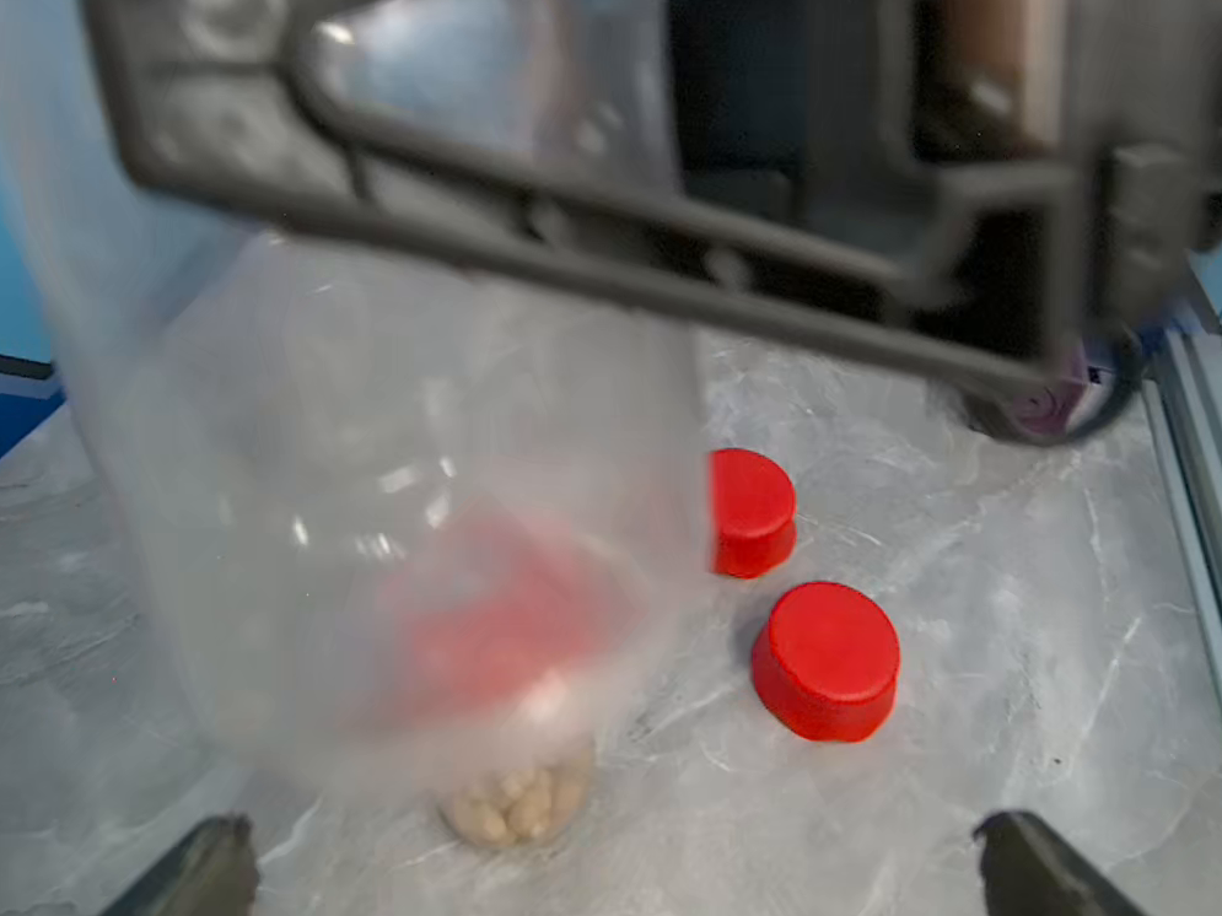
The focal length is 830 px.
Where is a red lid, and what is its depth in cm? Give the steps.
Position in the image: (825, 658)
Endpoints: (753, 652), (897, 671)
Apparent size = √((897 - 753)² + (671 - 652)²) = 145 px
Real size ≈ 6.8 cm
Depth = focal length · real size / apparent size = 830 · 6.8 / 145 = 38.9 cm
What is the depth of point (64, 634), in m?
0.427
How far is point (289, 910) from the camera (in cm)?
33.9
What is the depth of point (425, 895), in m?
0.345
